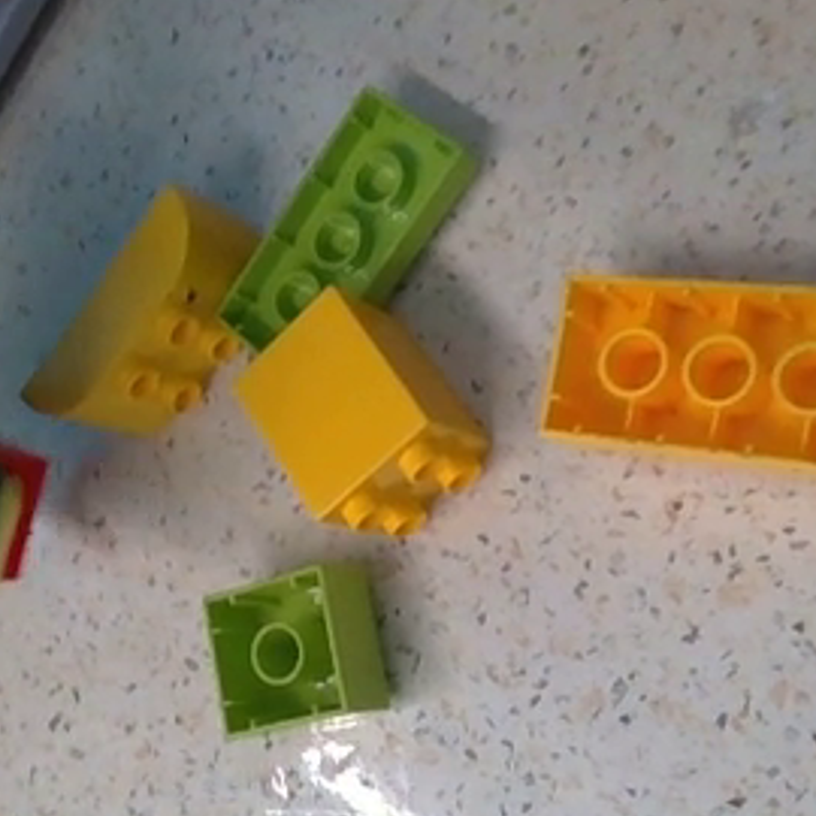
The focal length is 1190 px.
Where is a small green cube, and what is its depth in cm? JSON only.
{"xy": [297, 648], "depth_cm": 25.8}
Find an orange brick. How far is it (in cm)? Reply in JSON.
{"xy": [732, 379], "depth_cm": 21.3}
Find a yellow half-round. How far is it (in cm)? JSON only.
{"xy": [143, 321], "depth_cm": 26.8}
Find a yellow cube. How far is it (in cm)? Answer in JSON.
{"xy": [358, 409], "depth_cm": 23.7}
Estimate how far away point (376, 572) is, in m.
0.267
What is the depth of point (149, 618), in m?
0.299
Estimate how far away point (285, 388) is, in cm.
24.6
